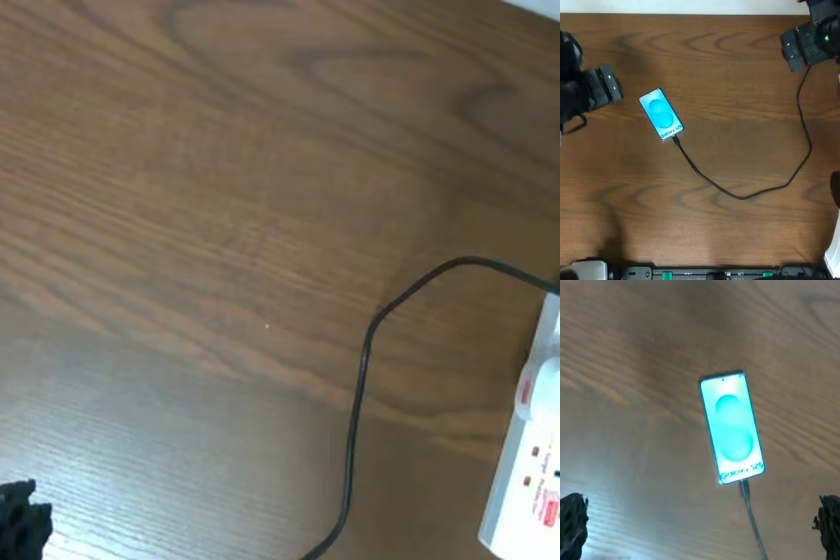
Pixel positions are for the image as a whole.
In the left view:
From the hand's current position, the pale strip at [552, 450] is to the right.
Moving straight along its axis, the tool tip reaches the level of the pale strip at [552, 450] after 25.6cm.
